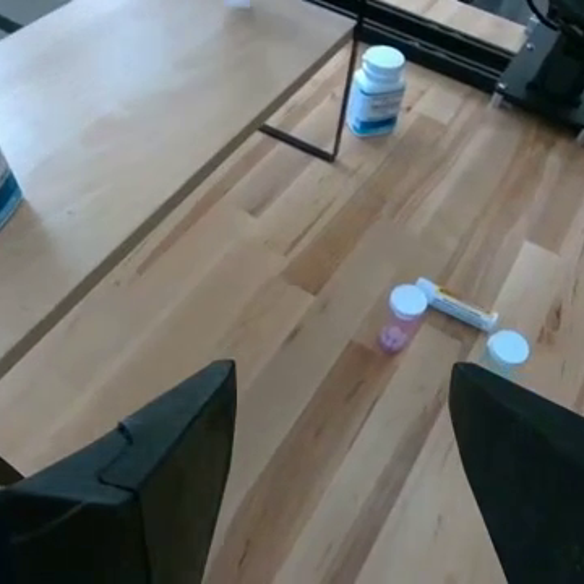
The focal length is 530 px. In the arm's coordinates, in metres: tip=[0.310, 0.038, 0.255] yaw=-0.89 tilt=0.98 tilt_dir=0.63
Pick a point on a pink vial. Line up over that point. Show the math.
Pink vial: pixel (407, 300)
Going straight down, the gripper lands at: (288, 579)
Offset right in the image ≈ 0.080 m
Offset up in the image ≈ 0.172 m
Image right, in the arm's axes = (cos(yaw), sin(yaw)) = (cos(-0.89), sin(-0.89)) = (0.629, -0.777)
Image up, in the arm's axes = (-sin(yaw), cos(yaw)) = (0.777, 0.629)
Move = offset right × image right + offset up × image up = 0.080 × (0.629, -0.777) + 0.172 × (0.777, 0.629) = (0.184, 0.046) m
Goal = tip + move = (0.310, 0.038) + (0.184, 0.046) = (0.494, 0.084) m
Distance to move = √(0.184² + 0.046²) = 0.190 m
Already lined up (within 0.02 m)? 0.190 ≥ 0.02, so no
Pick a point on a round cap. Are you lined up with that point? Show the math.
Round cap: pixel (508, 346)
Going straight down, the gripper lands at: (288, 579)
Offset right in the image ≈ 0.147 m
Offset up in the image ≈ 0.137 m
Image right, in the arm's axes = (cos(yaw), sin(yaw)) = (cos(-0.89), sin(-0.89)) = (0.629, -0.777)
Image up, in the arm's axes = (-sin(yaw), cos(yaw)) = (0.777, 0.629)
Move = offset right × image right + offset up × image up = 0.147 × (0.629, -0.777) + 0.137 × (0.777, 0.629) = (0.199, -0.028) m
Goal = tip + move = (0.310, 0.038) + (0.199, -0.028) = (0.509, 0.010) m
Distance to move = √(0.199² + (-0.028)²) = 0.201 m
Lined up (within 0.02 m)? 0.201 ≥ 0.02, so no
